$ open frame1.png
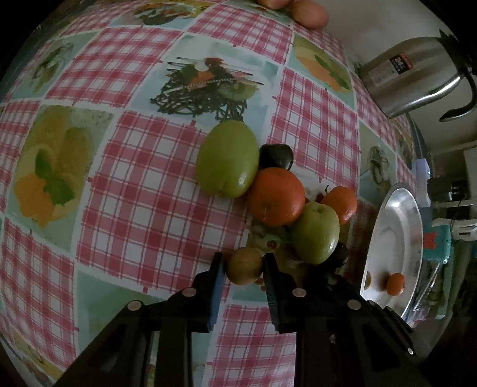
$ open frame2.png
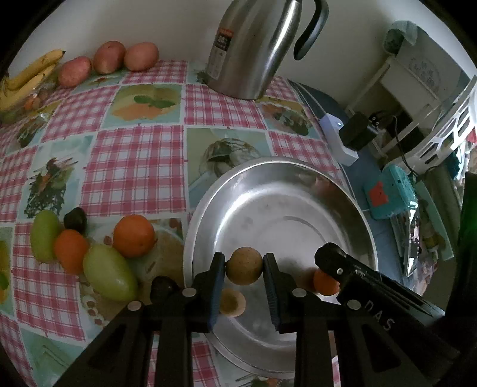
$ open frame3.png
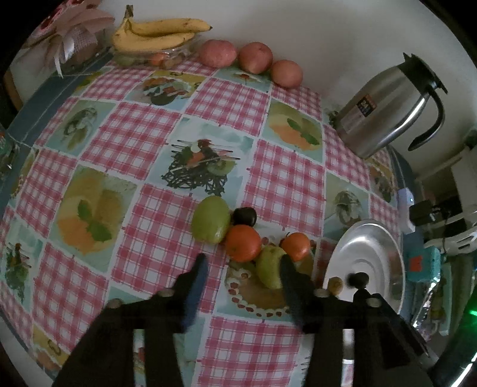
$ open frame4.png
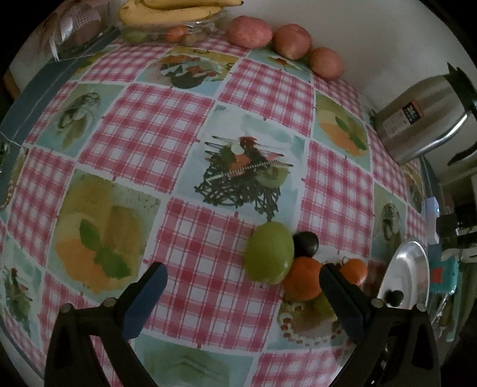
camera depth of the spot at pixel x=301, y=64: 25.6 centimeters
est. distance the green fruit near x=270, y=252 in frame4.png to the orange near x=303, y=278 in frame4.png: 3.7 centimeters
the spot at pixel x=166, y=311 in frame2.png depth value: 6.7 centimeters
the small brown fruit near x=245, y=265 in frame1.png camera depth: 11.2 centimeters
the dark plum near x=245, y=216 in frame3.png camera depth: 20.0 centimeters
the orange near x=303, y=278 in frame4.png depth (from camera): 13.3 centimeters
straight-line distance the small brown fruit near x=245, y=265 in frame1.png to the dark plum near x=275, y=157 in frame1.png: 7.7 centimeters
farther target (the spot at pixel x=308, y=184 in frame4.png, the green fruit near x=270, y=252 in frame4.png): the spot at pixel x=308, y=184 in frame4.png
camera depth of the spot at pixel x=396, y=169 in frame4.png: 26.0 centimeters
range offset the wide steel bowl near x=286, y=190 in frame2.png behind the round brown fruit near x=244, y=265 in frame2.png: 10.6 centimeters
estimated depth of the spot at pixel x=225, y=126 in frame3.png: 25.5 centimeters
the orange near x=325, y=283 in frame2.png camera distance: 16.3 centimeters
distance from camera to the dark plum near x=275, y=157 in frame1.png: 12.5 centimeters
